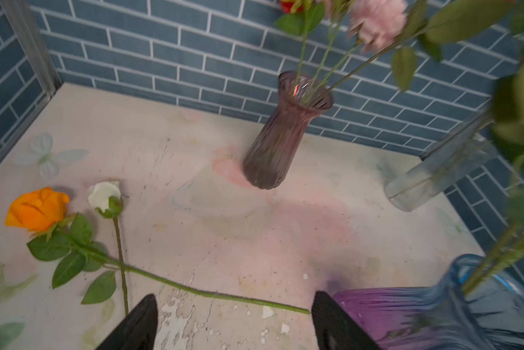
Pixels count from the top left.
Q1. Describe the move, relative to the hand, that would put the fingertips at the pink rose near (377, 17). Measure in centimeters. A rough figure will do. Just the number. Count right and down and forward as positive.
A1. [19, -14, 28]

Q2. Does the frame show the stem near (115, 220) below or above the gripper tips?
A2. above

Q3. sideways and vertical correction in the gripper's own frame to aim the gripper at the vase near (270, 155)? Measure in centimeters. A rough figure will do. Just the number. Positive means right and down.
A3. [7, 7]

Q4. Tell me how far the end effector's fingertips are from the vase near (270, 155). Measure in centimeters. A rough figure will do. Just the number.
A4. 35

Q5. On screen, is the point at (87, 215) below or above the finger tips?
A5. above

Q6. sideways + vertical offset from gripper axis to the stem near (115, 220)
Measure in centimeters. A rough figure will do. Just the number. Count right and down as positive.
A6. [-21, 14]

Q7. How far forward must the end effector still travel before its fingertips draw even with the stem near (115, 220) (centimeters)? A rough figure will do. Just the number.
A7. 23

